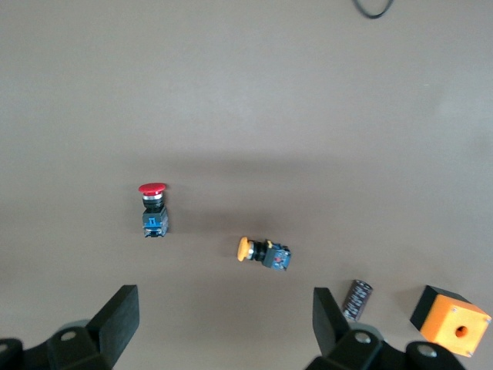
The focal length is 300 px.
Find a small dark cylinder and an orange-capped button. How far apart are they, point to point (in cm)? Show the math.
Small dark cylinder: pixel (356, 297), depth: about 50.0 cm
Orange-capped button: pixel (263, 253), depth: about 47.2 cm
Gap in the image plane: about 17.8 cm
Depth gap = 50.0 - 47.2 = 2.8 cm
Distance = sqrt(gap in the image plane^2 + depth gap^2) = sqrt(17.8^2 + 2.8^2) = 18.0 cm
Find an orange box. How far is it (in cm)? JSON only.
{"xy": [449, 320], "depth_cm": 46.9}
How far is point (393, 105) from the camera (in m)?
0.46
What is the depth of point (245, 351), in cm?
53.4
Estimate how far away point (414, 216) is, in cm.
49.9
